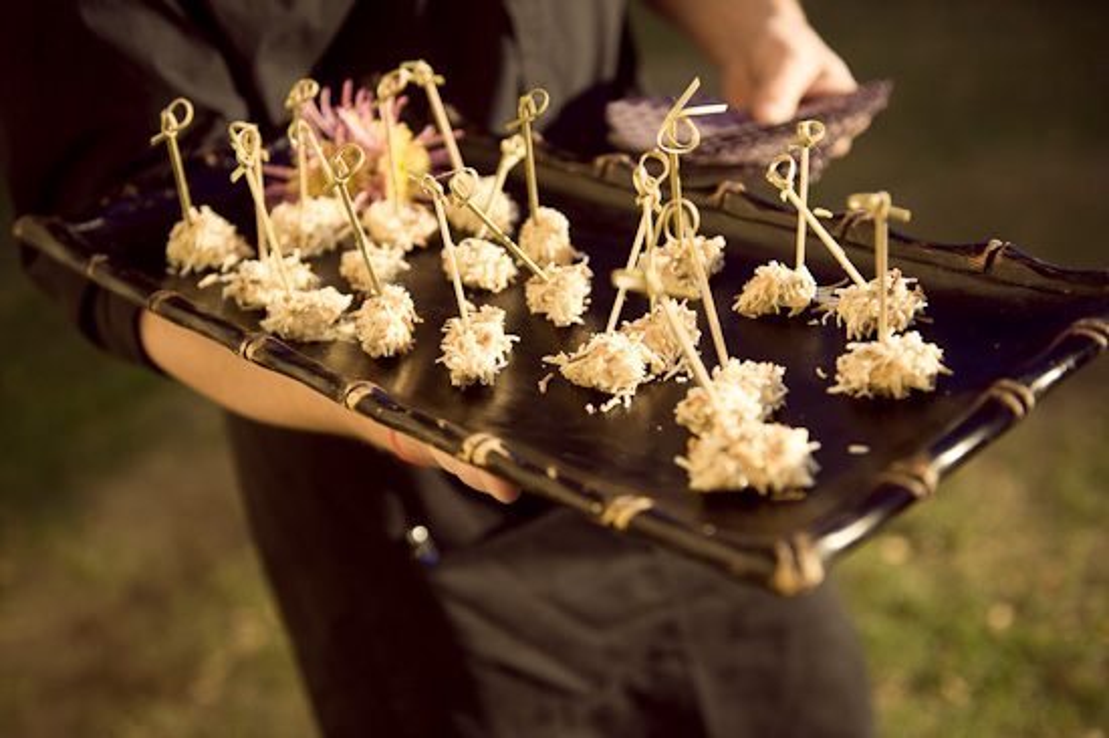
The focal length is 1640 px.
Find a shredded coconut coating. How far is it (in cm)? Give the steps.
Pixel: (751, 458)
Opposite edges: (676, 460), (813, 458)
Apparent size = sqrt((813 - 676)**2 + (460 - 458)**2) = 137 px
Physical size ~ 4.7 cm
Distance from the camera = focal length * physical size / apparent size = 1640 * 4.7 / 137 = 56.3 cm
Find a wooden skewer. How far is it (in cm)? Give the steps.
Pixel: (644, 220)
Opposite edges: (611, 331), (658, 152)
Apparent size = sqrt((658 - 611)**2 + (331 - 152)**2) = 185 px
Physical size ~ 7.3 cm
Distance from the camera = focal length * physical size / apparent size = 1640 * 7.3 / 185 = 64.7 cm
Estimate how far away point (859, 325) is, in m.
0.639
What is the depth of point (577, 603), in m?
0.846
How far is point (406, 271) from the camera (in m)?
0.740
